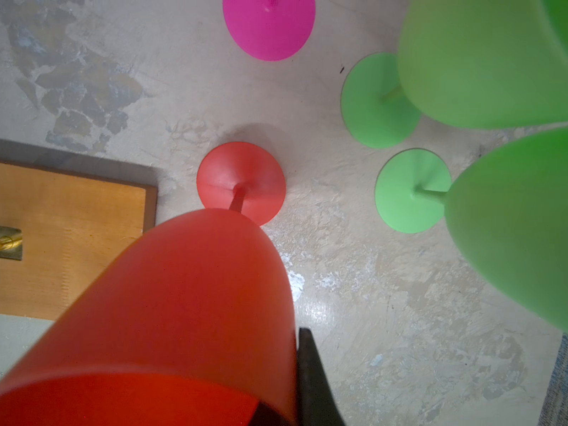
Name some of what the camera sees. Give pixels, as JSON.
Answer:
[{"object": "red plastic wine glass", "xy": [187, 306]}]

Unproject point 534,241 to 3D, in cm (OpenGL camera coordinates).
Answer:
(8.6, -0.9, -7.8)

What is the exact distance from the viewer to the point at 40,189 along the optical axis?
19.8 centimetres

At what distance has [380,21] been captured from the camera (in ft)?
0.65

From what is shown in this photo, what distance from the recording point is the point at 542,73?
58 millimetres

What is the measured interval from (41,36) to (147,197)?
145 millimetres

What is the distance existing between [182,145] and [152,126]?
0.091 feet

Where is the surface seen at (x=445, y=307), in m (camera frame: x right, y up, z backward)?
(0.170, -0.093, -0.245)

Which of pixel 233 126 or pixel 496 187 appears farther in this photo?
pixel 233 126

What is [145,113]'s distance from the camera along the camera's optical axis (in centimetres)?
20.9

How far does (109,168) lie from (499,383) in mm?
455

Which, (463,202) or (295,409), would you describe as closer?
(295,409)

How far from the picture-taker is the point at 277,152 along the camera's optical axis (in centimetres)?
21.6

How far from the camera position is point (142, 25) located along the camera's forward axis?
0.651 feet

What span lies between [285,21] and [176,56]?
0.311 ft

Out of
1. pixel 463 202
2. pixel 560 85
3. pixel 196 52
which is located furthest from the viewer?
pixel 196 52

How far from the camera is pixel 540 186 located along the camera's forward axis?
7.9 centimetres

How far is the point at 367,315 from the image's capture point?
0.24 meters
